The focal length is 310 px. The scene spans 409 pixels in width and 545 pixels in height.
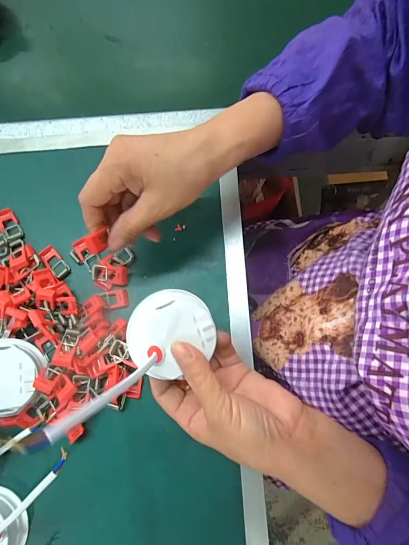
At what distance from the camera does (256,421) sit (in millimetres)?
207

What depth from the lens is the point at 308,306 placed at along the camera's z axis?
331 millimetres

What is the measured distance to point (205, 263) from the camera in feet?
1.083

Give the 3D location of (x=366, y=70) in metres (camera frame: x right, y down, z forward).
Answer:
(0.129, -0.161, 0.276)

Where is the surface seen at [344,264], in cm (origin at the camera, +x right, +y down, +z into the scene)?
(13.8, -0.6, 32.3)

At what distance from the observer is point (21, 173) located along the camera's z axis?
0.356 m

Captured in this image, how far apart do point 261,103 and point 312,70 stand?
0.045 metres

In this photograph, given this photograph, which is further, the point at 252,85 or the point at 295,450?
the point at 252,85

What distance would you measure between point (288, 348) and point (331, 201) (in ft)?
1.455

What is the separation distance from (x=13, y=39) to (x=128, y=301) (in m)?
0.396

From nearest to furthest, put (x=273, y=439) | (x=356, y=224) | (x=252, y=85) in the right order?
(x=273, y=439), (x=252, y=85), (x=356, y=224)

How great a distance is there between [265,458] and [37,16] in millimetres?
2128

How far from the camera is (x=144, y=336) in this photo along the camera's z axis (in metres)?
0.219

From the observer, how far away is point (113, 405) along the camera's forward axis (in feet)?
0.919

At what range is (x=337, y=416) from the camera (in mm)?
286

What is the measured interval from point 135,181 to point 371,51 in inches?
8.32

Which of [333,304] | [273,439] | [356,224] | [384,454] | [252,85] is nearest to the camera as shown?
[273,439]

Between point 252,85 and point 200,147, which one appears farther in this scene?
point 252,85

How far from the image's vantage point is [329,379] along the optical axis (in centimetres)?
28.5

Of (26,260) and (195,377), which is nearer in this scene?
(195,377)

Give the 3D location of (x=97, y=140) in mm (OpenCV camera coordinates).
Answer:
(-125, -150, 364)

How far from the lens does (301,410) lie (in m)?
0.229

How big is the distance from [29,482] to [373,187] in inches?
29.05
